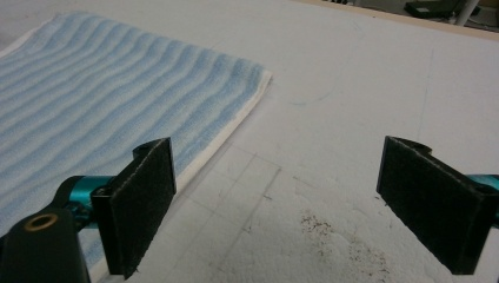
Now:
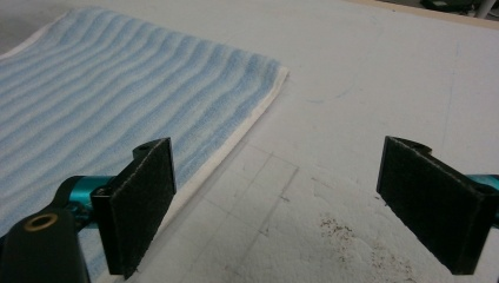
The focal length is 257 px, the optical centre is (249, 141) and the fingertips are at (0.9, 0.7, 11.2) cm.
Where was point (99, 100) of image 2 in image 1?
[85, 104]
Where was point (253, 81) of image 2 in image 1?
[238, 85]
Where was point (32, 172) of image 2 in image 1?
[16, 175]
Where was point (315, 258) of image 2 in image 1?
[296, 253]
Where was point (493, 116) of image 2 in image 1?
[464, 117]
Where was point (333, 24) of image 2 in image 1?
[316, 29]
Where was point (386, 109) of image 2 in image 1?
[365, 110]
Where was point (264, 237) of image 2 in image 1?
[247, 234]
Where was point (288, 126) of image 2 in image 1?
[272, 128]
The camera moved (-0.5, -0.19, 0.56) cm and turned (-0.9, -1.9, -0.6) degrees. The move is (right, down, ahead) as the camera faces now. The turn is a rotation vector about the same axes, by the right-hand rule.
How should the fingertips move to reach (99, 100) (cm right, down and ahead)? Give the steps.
Match in image 1: (85, 104)
Lens distortion: small
With the camera's turn undone = (85, 104) rotated by (0.9, 1.9, 0.6) degrees = (97, 99)
Disparity in x = 97 - 99 = -2 px, too small to triangulate
Depth by eye ≈ 20.8 cm
Right of the camera = (x - centre x) × depth / focal length = (99 - 249) × 20.8 / 257 = -12.1 cm
Down from the camera = (y - centre y) × depth / focal length = (100 - 141) × 20.8 / 257 = -3.3 cm
Offset = (right, down, depth) - fingertips = (-12.1, -3.3, 20.8) - (0.9, 0.7, 11.2) = (-13.0, -4.0, 9.6) cm
Between the fingers? no
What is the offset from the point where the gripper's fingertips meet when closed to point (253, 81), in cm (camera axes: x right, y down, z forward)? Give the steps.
Match in image 1: (238, 85)
Lens distortion: small
With the camera's turn undone = (238, 85) rotated by (0.9, 1.9, 0.6) degrees = (247, 81)
Disparity in x = 247 - 253 = -6 px, too small to triangulate
Depth by eye ≈ 21.8 cm
Right of the camera = (x - centre x) × depth / focal length = (253 - 249) × 21.8 / 257 = 0.3 cm
Down from the camera = (y - centre y) × depth / focal length = (81 - 141) × 21.8 / 257 = -5.1 cm
Offset = (right, down, depth) - fingertips = (0.3, -5.1, 21.8) - (0.9, 0.7, 11.2) = (-0.6, -5.8, 10.6) cm
Between the fingers? no
